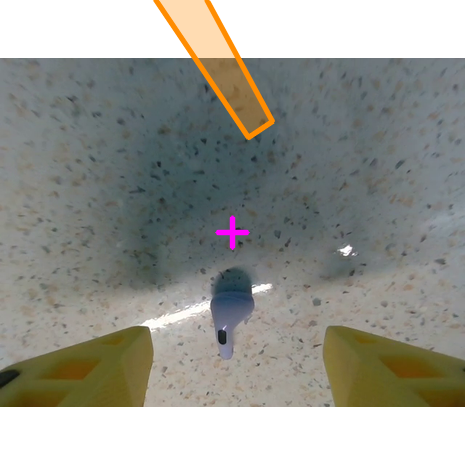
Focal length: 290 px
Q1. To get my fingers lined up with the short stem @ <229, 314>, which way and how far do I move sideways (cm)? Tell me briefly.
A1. 0.3 cm to the left to line up with the short stem @ <229, 314>.

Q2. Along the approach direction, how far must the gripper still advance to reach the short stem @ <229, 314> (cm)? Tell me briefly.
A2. Around 1.2 cm to go.

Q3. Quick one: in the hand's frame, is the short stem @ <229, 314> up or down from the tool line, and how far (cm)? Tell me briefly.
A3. Offset is 0.1 cm up.

